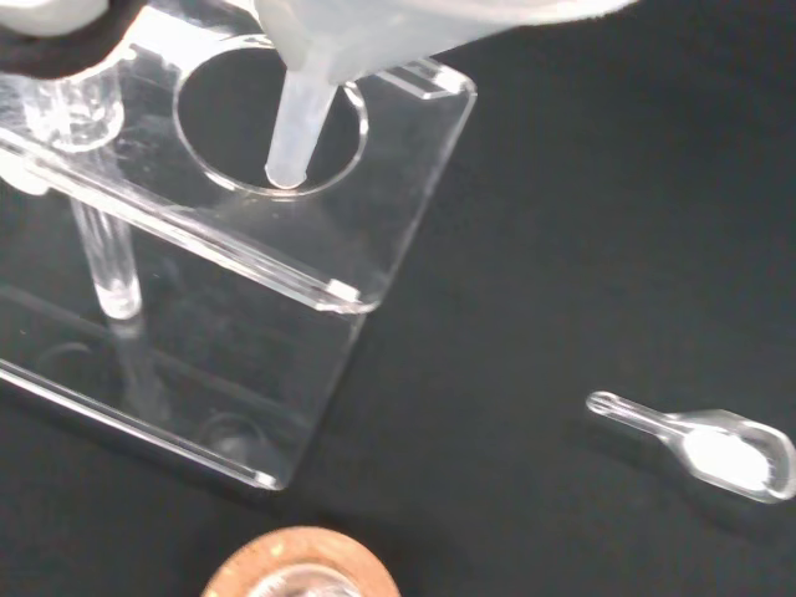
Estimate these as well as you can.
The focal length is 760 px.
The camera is 33.2 centimetres above the table.
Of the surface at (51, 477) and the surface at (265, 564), the surface at (51, 477) is lower.
